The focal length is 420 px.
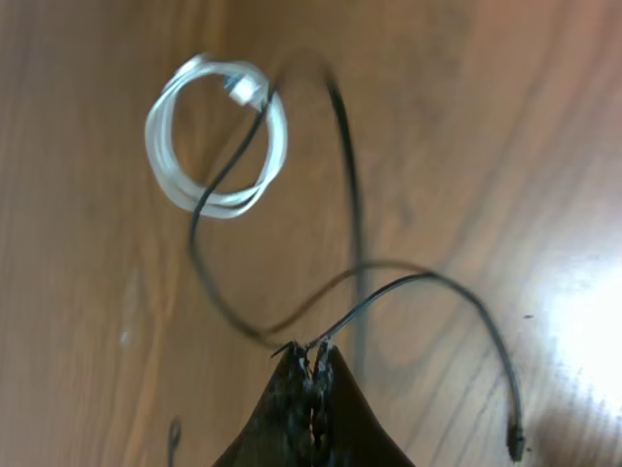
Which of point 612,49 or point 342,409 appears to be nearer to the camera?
point 342,409

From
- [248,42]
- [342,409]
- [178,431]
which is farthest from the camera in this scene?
[178,431]

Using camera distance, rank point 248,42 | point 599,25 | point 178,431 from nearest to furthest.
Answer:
1. point 599,25
2. point 248,42
3. point 178,431

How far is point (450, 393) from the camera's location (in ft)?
1.05

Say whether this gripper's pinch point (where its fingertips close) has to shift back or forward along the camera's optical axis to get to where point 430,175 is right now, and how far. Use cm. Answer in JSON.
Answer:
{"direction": "forward", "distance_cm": 20.4}

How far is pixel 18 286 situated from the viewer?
42.3 centimetres

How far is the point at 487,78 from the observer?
0.913 ft

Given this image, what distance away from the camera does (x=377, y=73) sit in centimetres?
29.7

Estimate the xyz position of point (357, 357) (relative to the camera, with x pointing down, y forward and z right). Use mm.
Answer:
(99, 336, 37)

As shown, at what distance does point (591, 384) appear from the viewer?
0.956 feet

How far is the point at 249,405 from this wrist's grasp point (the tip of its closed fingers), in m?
0.30

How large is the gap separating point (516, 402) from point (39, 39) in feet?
1.63

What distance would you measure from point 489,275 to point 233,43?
256 mm

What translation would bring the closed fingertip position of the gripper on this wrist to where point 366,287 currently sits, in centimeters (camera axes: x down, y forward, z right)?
(0.7, 22.9, 4.4)

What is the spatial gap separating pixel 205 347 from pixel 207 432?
8.5 centimetres

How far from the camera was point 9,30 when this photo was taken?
14.76 inches

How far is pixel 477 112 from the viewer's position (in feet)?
0.93

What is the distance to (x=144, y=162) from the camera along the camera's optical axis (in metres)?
0.36

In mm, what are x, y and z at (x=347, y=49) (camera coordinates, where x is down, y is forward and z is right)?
(-131, 299, 26)

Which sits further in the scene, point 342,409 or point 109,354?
point 109,354

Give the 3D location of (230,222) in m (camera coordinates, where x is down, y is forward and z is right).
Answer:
(-0.009, 0.346, -0.067)

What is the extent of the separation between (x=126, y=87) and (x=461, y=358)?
34.7 centimetres

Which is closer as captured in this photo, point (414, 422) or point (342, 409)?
point (342, 409)

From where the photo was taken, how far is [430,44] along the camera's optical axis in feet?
0.93

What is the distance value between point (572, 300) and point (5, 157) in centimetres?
50.2

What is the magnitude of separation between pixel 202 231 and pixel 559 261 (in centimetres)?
26.8

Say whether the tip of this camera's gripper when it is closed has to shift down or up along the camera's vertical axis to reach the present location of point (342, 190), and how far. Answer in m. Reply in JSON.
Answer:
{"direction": "up", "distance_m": 0.067}
